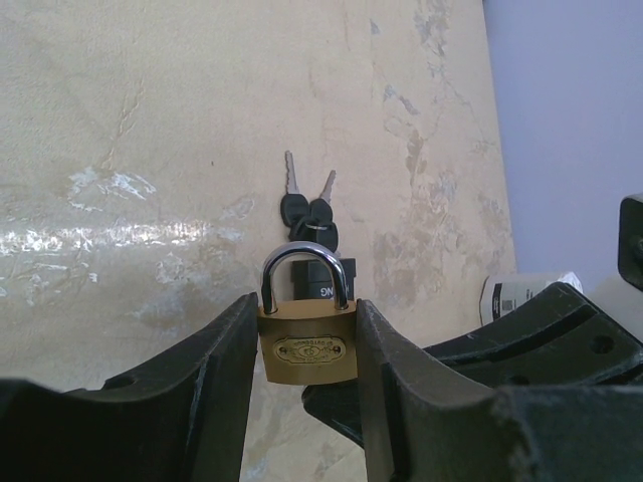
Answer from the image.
closest to cam between point column 514, row 210 and point column 21, row 402? -> Point column 21, row 402.
What's the camera depth reading for point column 251, row 125? Don't use digits. -> Thirty centimetres.
Looking at this photo, is point column 78, row 147 farther from the camera than point column 297, row 284? (Y/N) -> N.
